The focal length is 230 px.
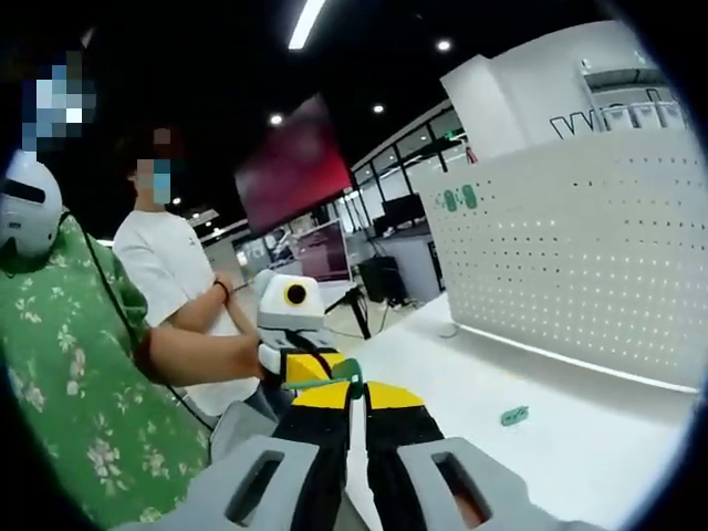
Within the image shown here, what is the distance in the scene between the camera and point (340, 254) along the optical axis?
0.850 m

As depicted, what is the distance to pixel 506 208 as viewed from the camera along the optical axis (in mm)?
320

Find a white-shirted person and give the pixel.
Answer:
(177, 288)

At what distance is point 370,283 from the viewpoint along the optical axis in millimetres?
2962

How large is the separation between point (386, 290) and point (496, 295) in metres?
2.321

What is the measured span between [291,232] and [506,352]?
16.646 ft

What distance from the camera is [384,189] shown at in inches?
198.03

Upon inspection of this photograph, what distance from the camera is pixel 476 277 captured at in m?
0.444

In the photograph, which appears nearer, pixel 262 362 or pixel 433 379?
pixel 262 362

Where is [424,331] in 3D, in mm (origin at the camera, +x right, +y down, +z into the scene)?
(179, 156, 602)

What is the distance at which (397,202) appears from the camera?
2.960 m

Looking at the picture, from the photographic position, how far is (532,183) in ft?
0.840

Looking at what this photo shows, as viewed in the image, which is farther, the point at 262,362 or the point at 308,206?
the point at 308,206

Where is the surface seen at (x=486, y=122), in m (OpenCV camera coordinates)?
(1.430, -1.691, 1.911)

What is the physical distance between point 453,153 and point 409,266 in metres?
2.330

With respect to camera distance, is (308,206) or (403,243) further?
(403,243)

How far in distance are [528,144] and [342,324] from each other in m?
3.017

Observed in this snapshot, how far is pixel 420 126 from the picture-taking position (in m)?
3.571
